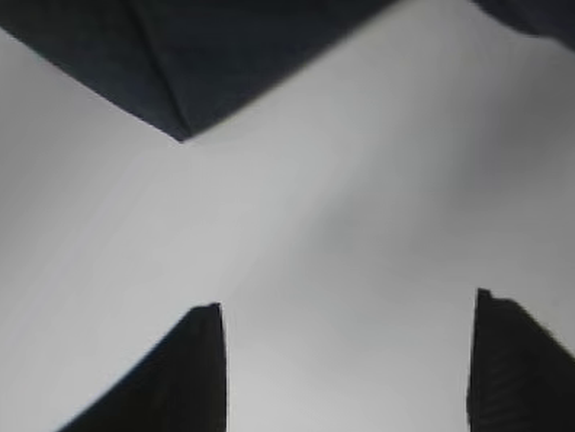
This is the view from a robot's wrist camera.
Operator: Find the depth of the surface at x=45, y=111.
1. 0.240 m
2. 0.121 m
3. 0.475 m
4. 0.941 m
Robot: 1.
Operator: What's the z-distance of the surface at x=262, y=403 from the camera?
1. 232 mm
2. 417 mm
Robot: 1.
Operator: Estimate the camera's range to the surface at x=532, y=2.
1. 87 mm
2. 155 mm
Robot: 1.
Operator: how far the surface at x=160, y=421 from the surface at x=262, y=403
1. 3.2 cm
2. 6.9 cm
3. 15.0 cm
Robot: 3.
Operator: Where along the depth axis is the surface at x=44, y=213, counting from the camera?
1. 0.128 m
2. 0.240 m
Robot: 2.
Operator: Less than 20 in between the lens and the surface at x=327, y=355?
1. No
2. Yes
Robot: 2.
